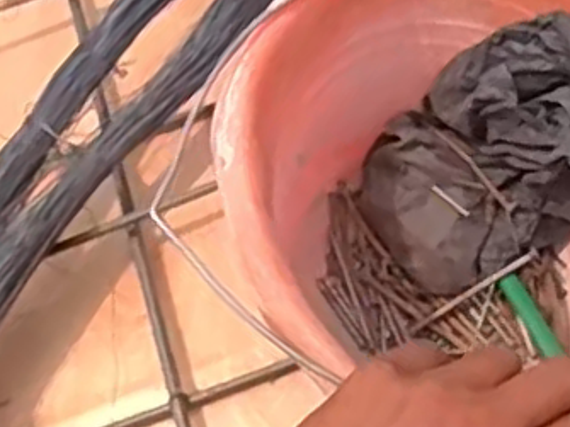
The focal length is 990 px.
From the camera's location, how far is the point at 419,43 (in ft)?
1.70

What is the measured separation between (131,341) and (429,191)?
0.22 m

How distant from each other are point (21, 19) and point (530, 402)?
562 millimetres

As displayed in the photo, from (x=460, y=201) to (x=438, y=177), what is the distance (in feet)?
0.06

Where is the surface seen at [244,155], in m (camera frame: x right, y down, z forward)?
(-0.016, -0.024, 0.409)

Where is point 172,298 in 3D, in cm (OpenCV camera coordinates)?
(-6.9, 5.3, 62.8)

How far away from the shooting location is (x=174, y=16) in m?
0.67

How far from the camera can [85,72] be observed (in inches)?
25.57

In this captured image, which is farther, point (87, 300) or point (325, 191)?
point (87, 300)

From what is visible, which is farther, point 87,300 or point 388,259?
point 87,300

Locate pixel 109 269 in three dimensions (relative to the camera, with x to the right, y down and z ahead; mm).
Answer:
(-111, 36, 656)

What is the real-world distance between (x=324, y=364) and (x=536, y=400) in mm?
82

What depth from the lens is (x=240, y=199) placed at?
0.40 m

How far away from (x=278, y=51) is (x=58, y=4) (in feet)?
1.23

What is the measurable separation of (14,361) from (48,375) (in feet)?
0.08

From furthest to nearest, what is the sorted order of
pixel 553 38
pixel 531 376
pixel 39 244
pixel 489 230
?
pixel 39 244 > pixel 489 230 > pixel 553 38 > pixel 531 376

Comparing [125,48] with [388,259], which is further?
[125,48]

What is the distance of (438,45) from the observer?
51.9 cm

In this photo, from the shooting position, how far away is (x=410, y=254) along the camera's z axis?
539mm

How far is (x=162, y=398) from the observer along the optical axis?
1.978 ft

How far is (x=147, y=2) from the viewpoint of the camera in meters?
0.66

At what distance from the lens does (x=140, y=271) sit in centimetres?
63.7

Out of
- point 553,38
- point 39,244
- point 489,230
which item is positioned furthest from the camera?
point 39,244
